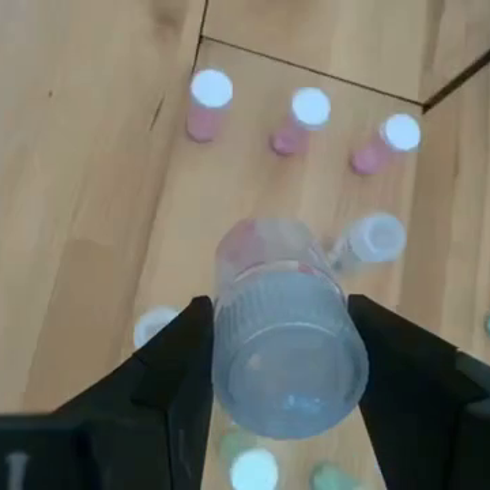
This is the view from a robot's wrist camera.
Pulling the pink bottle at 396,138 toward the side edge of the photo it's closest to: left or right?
right

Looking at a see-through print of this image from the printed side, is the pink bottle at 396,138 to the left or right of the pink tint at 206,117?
right

